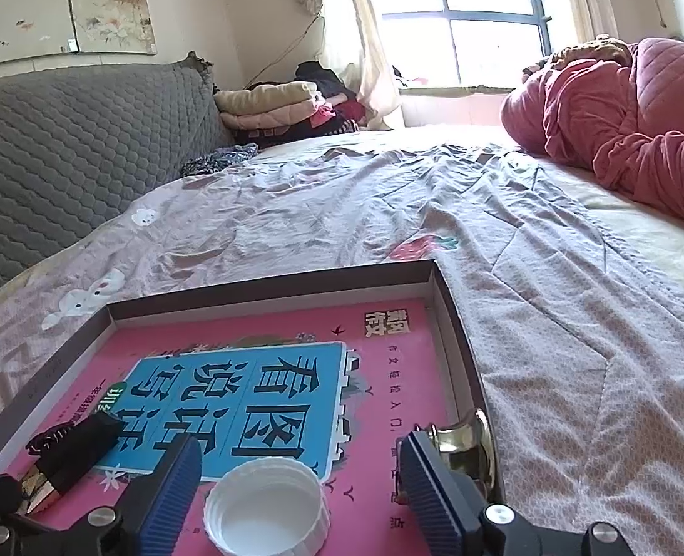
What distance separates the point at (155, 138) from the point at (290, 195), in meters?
Straight line: 0.91 metres.
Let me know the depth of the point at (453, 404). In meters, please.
Roughly 0.19 metres from the viewpoint.
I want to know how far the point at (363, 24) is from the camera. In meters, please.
I'd say 2.22 metres.
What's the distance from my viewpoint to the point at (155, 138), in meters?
That's 1.26 metres.
